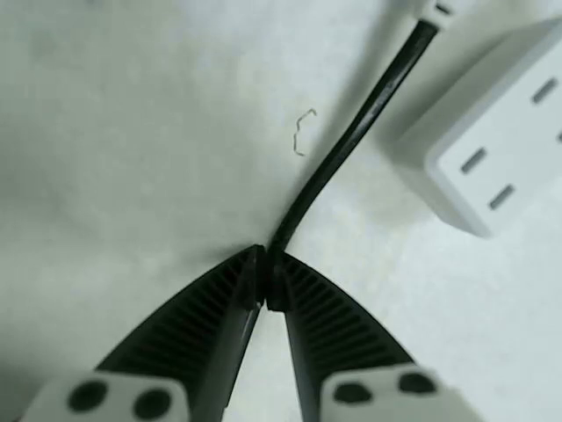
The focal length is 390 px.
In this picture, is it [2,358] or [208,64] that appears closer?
[208,64]

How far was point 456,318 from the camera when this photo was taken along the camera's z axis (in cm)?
13.5

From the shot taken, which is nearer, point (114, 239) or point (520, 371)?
point (114, 239)

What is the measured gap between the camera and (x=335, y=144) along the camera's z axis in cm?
10.8

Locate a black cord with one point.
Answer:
[351,141]

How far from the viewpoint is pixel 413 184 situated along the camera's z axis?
102 millimetres

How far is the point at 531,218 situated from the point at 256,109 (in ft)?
0.296

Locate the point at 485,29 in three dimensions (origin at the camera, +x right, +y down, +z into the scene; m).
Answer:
(0.050, -0.046, 0.101)

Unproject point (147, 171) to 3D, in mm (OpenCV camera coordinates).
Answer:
(-40, -11, 111)

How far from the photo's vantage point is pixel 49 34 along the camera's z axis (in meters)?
0.097

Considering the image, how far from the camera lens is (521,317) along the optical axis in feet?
0.449

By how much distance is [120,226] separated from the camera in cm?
11.6

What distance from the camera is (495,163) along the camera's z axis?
3.42 inches

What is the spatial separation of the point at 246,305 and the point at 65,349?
6.9cm

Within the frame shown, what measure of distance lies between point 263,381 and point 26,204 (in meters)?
0.094

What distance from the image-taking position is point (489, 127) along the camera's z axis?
3.33 inches

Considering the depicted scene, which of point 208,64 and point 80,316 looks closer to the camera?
point 208,64

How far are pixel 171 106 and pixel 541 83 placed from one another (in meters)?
0.087
